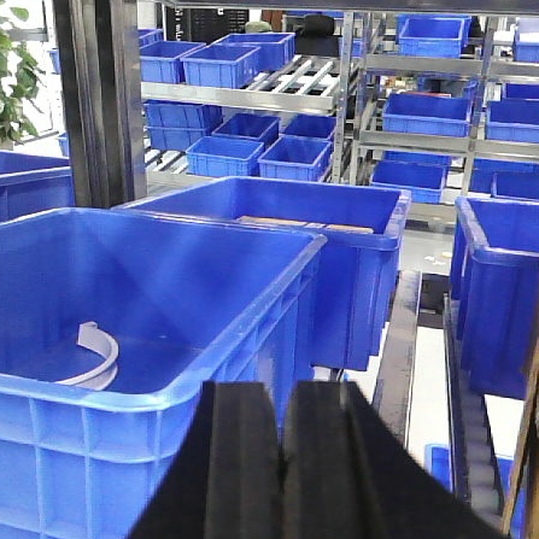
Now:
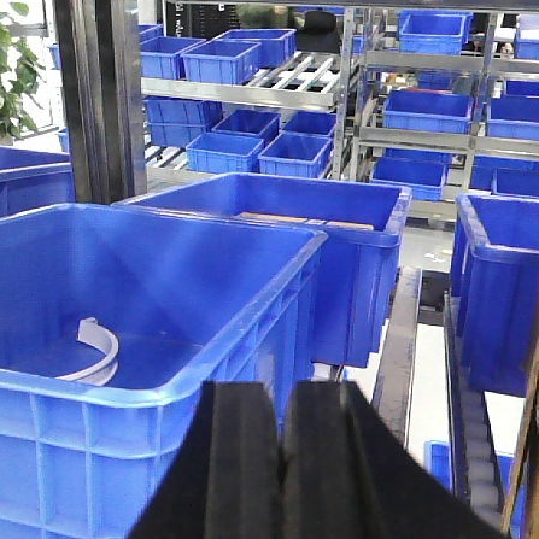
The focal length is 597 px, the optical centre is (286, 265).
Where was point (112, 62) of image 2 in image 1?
[112, 66]
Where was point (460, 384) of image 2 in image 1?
[459, 386]
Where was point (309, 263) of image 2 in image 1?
[308, 266]
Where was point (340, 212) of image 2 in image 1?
[340, 216]
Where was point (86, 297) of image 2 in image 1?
[86, 301]
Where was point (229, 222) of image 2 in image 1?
[228, 226]
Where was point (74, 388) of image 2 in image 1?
[73, 393]
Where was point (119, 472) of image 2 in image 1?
[119, 476]
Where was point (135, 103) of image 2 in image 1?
[135, 107]
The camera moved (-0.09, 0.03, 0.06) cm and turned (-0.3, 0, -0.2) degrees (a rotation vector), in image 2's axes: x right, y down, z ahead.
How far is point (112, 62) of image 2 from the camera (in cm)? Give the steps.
In image 1: (112, 66)
Lens distortion: small
With the camera's turn undone = (112, 66) rotated by (0.3, 0, 0.2) degrees = (112, 62)
Shift in x = 112 - 112 = 0 px, too small to triangulate
Estimated depth ~ 91.9 cm
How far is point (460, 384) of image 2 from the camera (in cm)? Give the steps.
In image 1: (459, 386)
Lens distortion: small
With the camera's turn undone = (459, 386) rotated by (0.3, 0, 0.2) degrees = (458, 383)
Shift in x = 458 - 460 = -2 px, too small to triangulate
Estimated depth ~ 69.5 cm
